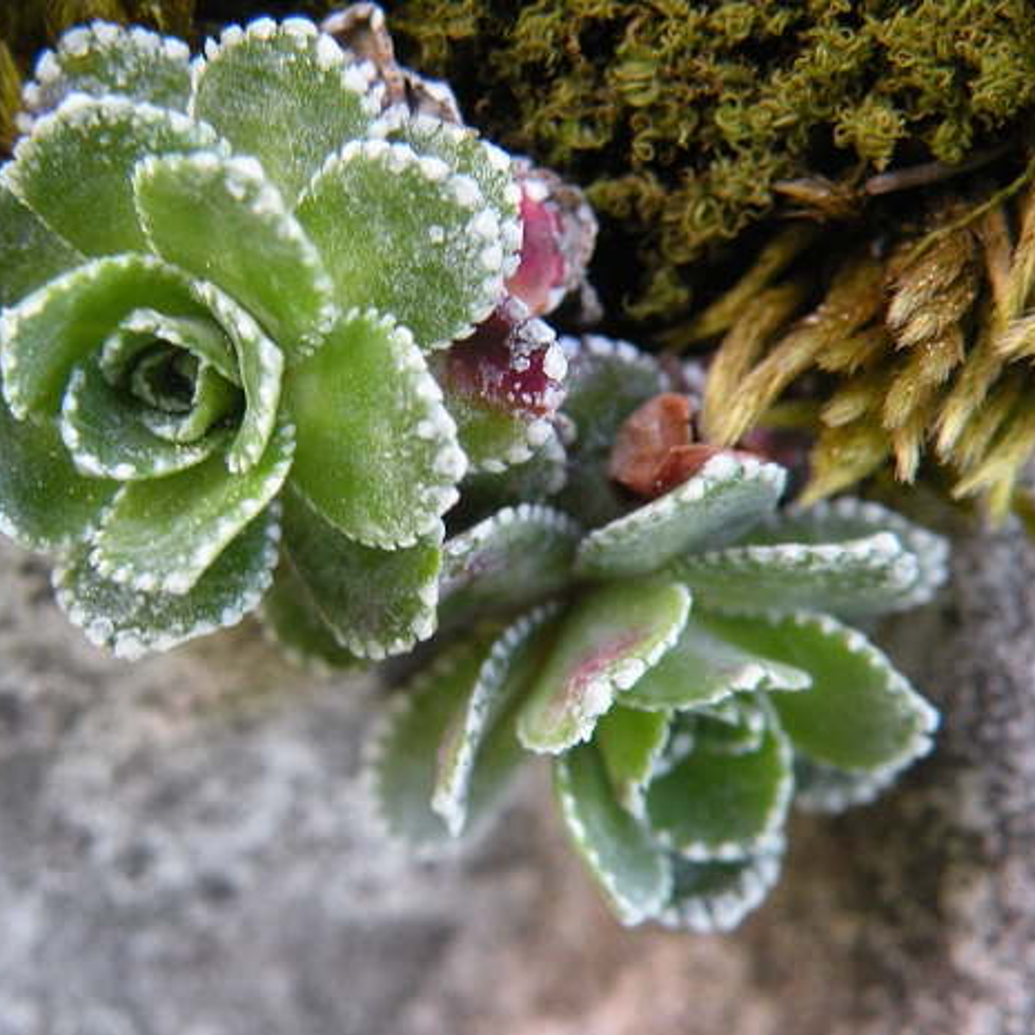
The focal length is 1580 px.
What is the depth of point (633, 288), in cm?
7.9
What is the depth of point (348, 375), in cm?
6.3
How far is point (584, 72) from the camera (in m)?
0.07
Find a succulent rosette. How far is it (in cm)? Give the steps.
Pixel: (228, 339)
Edges: (50, 54), (415, 642)
Span in pixels = √((415 - 50)² + (642 - 54)²) = 692 px
Physical span ≈ 2.8 cm
Distance from the camera = focal length · physical span / span in pixels = 1580 · 2.8 / 692 = 6.4 cm
